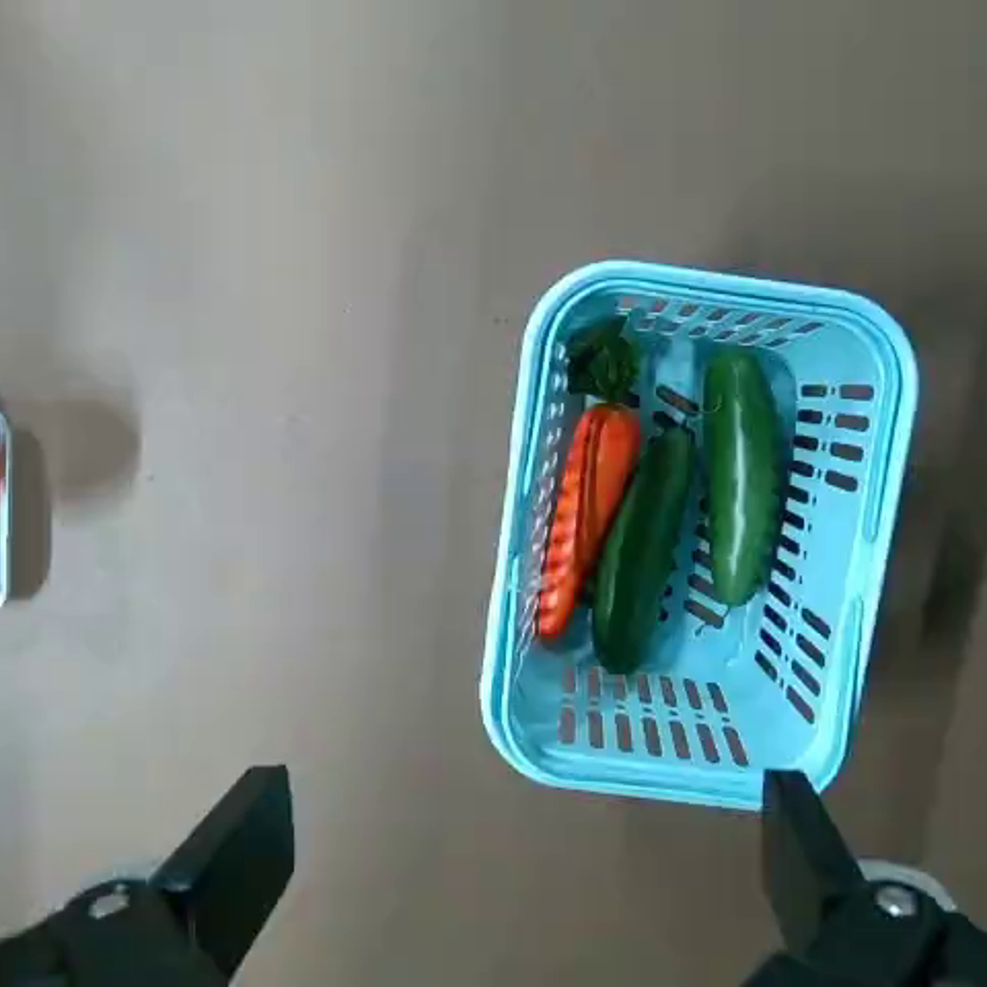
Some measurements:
Whether the orange carrot at (587, 513) is to the gripper's right.

yes

What's the horizontal offset of the basket at (708, 525) from the tool tip in this view? Round it. Tell me briefly.

Looks like 0.10 m to the right.

Give the along-axis distance from the fingertip plane to the orange carrot at (587, 513). Round it. Tell me briefly.

About 0.37 m, forward only.

How far forward along the approach axis does the basket at (708, 525) sit relative to the gripper's fingertips? Round it. Tell me briefly.

I'd say 0.39 m.

